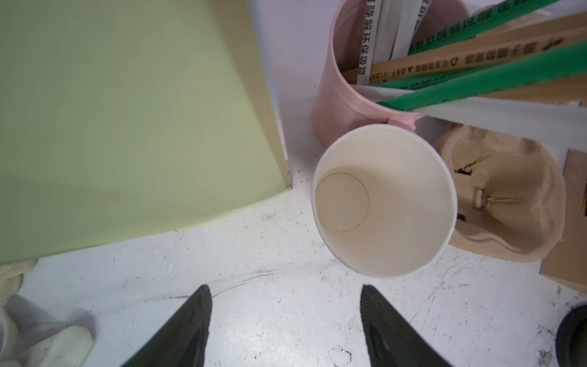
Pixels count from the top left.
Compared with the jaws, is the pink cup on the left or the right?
right
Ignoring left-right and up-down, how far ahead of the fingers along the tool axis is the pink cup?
about 0.099m
